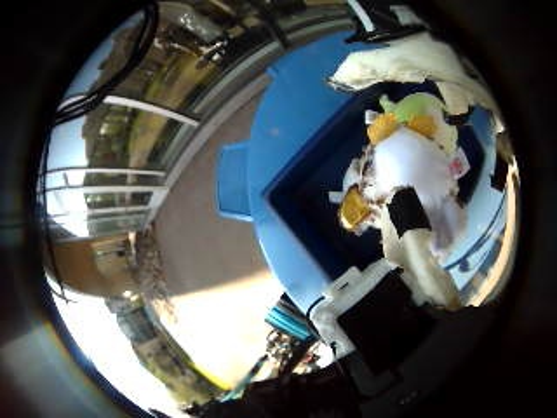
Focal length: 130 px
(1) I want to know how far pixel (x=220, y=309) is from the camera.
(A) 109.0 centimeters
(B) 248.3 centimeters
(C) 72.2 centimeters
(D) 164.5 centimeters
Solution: D
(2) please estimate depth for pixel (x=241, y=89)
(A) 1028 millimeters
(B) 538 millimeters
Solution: A
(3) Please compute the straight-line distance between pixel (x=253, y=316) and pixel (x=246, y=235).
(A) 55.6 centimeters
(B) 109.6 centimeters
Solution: B
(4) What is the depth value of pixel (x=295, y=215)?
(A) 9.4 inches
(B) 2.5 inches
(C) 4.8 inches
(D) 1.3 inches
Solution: A
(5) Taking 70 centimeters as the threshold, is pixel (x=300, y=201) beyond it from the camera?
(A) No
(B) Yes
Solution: A
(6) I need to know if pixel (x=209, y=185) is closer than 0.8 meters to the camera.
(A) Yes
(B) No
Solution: B
